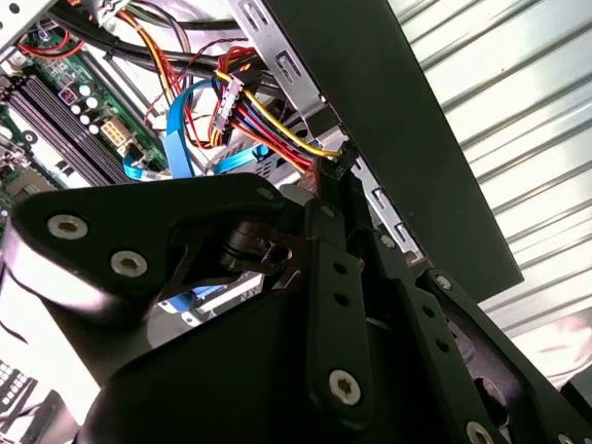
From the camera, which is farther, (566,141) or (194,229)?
(566,141)

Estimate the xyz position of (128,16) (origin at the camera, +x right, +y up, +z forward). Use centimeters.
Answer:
(-10.4, 12.7, 25.0)

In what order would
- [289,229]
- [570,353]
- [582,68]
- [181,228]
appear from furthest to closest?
[570,353] > [582,68] > [289,229] > [181,228]

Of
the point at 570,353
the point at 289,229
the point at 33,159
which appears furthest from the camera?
the point at 570,353

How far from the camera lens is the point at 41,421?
37.6 centimetres

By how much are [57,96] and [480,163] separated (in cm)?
35.7

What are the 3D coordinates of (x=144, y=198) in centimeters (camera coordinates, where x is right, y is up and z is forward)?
(-3.3, 0.5, 8.9)

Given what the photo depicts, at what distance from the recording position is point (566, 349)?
625 millimetres

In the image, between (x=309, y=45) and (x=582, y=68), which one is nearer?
(x=309, y=45)

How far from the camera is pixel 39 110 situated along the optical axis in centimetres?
31.8

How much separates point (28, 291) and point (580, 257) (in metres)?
0.481

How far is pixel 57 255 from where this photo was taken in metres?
0.067

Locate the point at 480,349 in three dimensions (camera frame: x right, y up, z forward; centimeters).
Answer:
(4.9, -3.4, 10.6)

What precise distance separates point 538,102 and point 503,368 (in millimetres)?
308

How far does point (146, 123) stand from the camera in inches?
13.15

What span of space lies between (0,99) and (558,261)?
0.523 m

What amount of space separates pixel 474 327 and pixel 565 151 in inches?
12.75

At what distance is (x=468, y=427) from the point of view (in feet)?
0.222

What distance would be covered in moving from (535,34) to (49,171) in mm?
412

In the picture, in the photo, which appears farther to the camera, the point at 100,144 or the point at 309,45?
the point at 100,144

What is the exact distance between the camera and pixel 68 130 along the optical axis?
1.066 feet

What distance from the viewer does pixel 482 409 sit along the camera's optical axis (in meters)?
0.074

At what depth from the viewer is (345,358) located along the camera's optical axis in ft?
0.232
